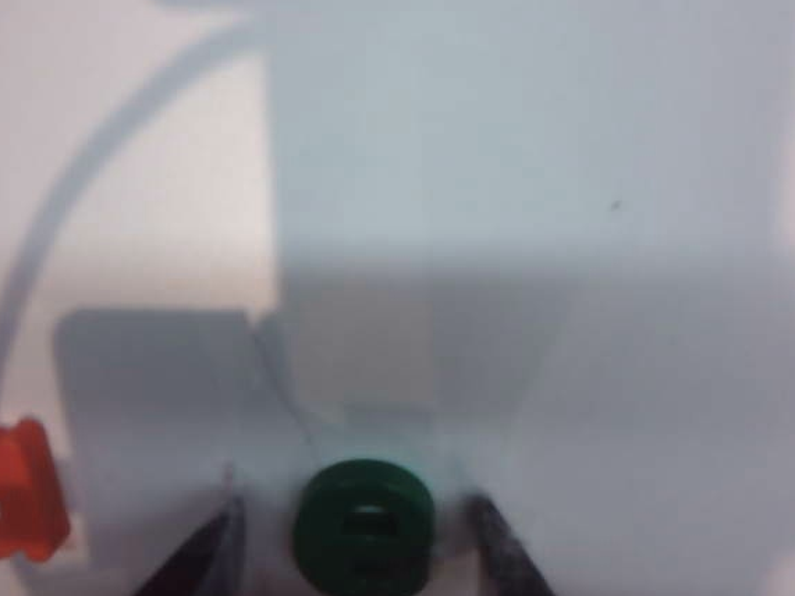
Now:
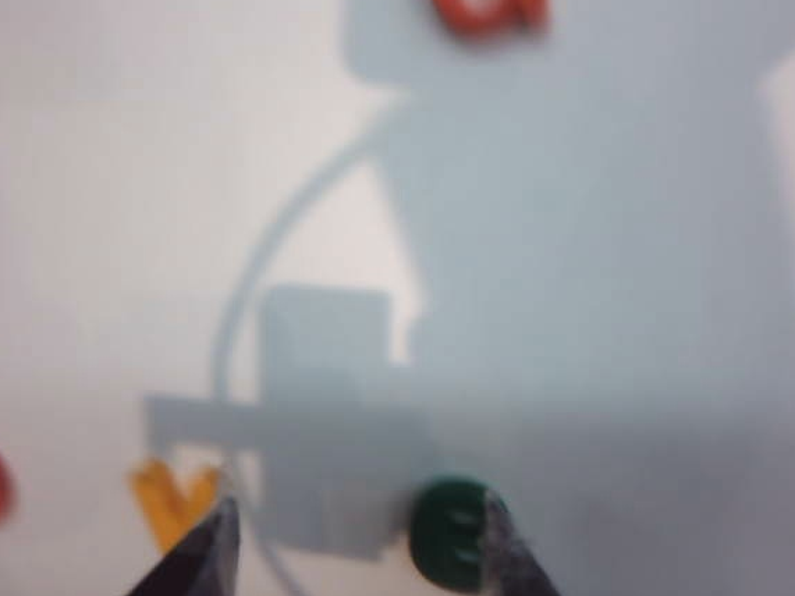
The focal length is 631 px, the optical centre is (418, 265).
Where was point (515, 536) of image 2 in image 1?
on the gripper
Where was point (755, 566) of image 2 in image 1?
out of view
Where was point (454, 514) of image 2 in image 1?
moved
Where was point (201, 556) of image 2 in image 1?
on the gripper
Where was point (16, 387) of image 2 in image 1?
out of view
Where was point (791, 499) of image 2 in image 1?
out of view
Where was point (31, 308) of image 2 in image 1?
out of view
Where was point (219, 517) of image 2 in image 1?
on the gripper
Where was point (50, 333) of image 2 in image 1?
out of view
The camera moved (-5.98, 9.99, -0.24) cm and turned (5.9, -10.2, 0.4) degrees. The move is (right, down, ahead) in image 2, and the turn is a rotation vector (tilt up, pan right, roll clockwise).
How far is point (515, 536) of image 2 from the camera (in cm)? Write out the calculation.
Same point in image 1: it moves with the camera, so can't triangulate
Depth ≈ 8.7 cm
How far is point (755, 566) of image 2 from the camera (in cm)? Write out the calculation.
Same point in image 1: out of view, so can't triangulate
Depth ≈ 12.8 cm
